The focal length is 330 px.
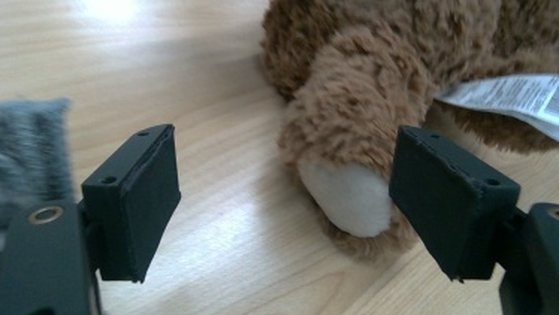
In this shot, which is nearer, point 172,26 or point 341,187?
point 341,187

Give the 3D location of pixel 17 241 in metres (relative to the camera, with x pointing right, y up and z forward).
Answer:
(-0.050, -0.016, 0.060)

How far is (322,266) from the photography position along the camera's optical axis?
167 millimetres

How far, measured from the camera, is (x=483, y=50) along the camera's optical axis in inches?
7.68

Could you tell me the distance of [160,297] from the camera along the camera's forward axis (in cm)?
14.1

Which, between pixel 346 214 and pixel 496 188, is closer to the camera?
pixel 496 188

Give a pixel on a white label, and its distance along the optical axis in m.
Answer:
[523, 99], 0.170 m

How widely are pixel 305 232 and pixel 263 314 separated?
4.7 cm

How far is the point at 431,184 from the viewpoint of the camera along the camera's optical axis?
0.287 feet

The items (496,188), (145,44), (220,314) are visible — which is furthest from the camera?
(145,44)

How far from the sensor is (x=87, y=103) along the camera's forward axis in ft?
0.628

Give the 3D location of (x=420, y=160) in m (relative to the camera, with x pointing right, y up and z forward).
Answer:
(0.039, -0.001, 0.092)

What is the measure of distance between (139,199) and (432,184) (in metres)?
0.075

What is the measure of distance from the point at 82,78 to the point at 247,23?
0.141 metres

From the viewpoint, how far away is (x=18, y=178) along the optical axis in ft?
0.335

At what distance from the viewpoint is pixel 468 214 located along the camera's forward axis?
7.4 centimetres

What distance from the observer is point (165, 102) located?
0.207 meters
